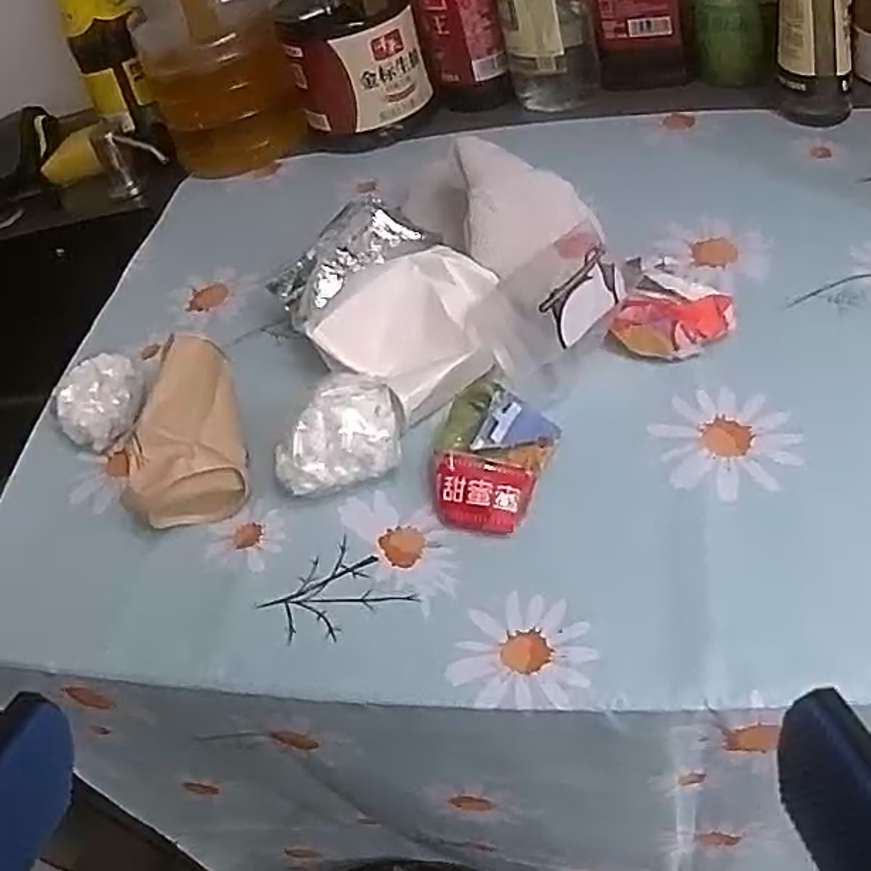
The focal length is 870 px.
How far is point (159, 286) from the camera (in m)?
0.558
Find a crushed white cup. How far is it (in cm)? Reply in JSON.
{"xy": [407, 323], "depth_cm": 41.2}
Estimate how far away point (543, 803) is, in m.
0.393
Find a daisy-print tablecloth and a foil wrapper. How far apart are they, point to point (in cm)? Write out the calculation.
Daisy-print tablecloth: at (851, 446), depth ≈ 34.6 cm
Foil wrapper: at (342, 262), depth ≈ 43.3 cm
Difference across the image ≈ 24.6 cm
Depth difference = 43.3 − 34.6 = 8.7 cm
Total distance = √(difference across the image² + depth difference²) = √(24.6² + 8.7²) = 26.1 cm
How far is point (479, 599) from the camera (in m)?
0.345
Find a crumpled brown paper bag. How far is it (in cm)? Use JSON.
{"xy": [184, 438], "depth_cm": 38.2}
